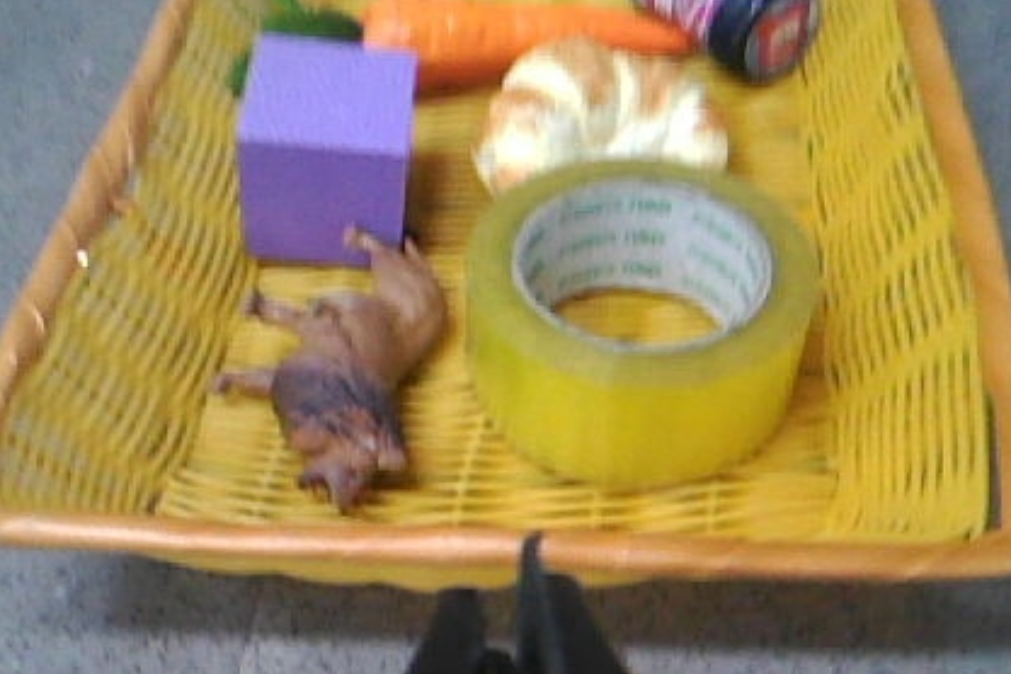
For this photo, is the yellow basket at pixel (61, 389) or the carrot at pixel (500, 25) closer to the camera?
The yellow basket is closer to the camera.
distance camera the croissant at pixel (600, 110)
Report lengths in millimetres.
The depth is 456mm.
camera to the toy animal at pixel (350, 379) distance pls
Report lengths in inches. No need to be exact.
Roughly 15in from the viewpoint.
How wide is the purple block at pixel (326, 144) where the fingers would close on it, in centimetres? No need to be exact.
Looks like 6cm.
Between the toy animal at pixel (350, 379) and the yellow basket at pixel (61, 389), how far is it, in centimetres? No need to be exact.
Close to 9cm.
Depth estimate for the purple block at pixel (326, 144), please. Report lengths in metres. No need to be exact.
About 0.41m.
